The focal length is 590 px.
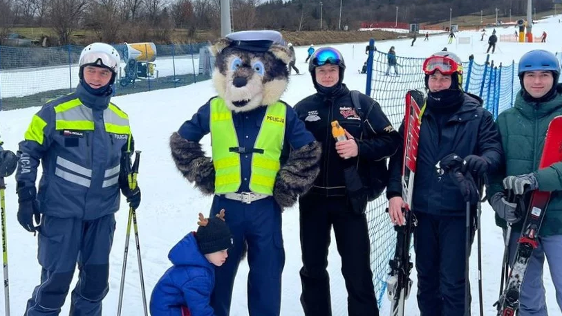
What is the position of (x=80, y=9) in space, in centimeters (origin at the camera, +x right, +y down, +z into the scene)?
(-1487, -1102, 4330)

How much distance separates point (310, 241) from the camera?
376cm

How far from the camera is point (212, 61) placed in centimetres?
400

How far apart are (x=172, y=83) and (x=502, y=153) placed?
64.2 ft

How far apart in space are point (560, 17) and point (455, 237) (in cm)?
8803

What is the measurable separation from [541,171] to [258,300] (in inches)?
68.2

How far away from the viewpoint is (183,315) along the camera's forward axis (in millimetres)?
3182

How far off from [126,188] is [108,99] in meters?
0.53

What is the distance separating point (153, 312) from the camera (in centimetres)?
318

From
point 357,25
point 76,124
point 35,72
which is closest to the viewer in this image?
point 76,124

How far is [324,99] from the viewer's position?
3768 mm

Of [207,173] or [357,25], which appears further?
[357,25]

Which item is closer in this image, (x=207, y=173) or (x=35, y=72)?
(x=207, y=173)

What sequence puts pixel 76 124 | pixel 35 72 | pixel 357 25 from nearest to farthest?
1. pixel 76 124
2. pixel 35 72
3. pixel 357 25

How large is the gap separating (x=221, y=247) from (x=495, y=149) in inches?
64.4

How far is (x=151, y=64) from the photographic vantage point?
73.7 ft

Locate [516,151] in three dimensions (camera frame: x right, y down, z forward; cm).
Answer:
(131, -3, 334)

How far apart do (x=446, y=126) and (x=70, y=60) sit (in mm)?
18895

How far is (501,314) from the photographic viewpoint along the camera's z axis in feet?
10.6

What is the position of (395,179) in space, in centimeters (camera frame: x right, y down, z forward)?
(72, 13, 371)

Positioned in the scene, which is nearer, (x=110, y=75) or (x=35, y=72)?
(x=110, y=75)

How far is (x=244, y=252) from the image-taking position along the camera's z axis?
3596mm

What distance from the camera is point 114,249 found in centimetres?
573
